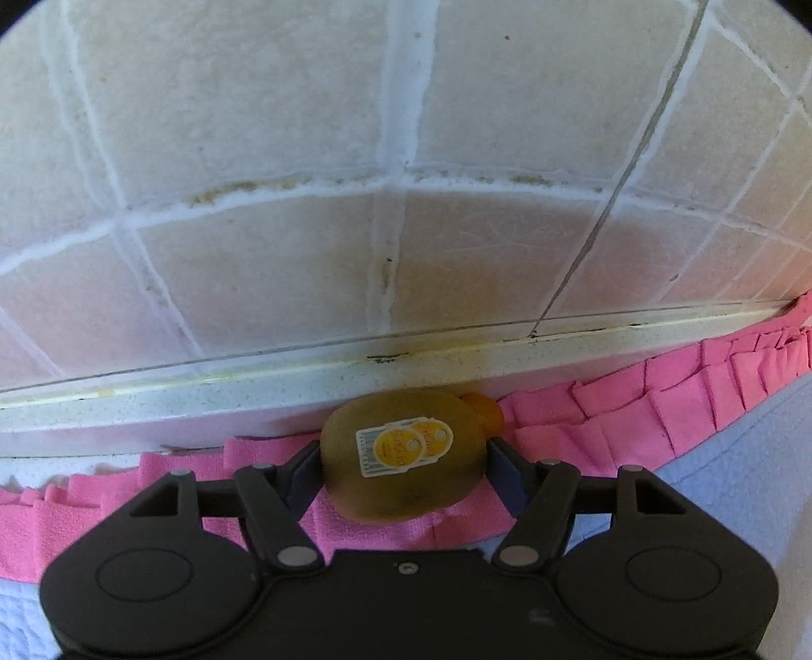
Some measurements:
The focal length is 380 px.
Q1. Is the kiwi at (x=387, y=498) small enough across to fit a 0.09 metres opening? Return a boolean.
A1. true

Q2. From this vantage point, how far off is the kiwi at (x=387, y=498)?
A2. 119 millimetres

